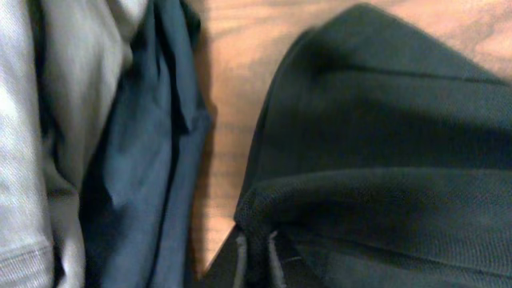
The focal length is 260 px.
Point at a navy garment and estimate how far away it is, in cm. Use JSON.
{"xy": [139, 183], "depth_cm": 12.1}
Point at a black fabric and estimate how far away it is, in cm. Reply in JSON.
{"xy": [378, 182], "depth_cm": 12.5}
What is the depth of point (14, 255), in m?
0.076
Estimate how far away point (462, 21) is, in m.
0.143
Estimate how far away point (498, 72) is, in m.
0.136
